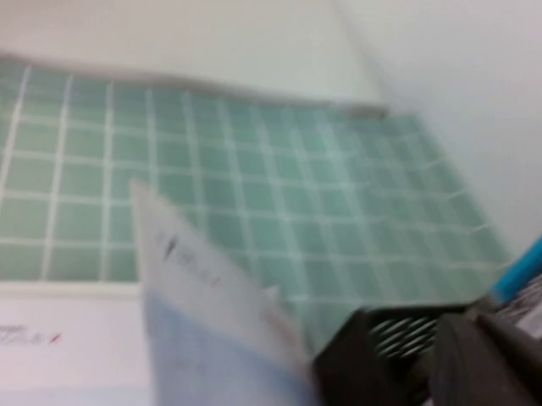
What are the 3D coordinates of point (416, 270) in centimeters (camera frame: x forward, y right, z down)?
(48.8, 14.4, 5.8)

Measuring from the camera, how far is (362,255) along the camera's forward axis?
0.481m

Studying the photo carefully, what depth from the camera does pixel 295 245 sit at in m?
0.465

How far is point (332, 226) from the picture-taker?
49.5cm

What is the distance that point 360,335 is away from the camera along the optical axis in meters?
0.354

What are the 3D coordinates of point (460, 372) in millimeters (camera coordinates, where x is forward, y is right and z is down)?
(89, 34, 28)

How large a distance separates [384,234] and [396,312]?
154 mm

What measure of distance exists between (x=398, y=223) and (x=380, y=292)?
9.7cm

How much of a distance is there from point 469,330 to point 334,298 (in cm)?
33.8

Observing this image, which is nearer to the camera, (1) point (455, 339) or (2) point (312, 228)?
(1) point (455, 339)

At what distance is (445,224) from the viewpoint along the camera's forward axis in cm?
54.6

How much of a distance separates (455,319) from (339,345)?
0.273 metres

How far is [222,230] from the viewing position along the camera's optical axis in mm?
450

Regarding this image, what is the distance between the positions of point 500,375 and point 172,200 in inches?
14.90

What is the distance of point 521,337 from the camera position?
3.93 inches

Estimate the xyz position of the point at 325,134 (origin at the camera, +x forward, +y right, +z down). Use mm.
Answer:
(585, 70, -86)

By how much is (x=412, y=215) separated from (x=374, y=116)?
16.2cm

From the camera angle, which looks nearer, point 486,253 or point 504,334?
point 504,334

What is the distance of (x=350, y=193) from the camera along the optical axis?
1.753 feet

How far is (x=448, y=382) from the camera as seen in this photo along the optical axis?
0.100 meters
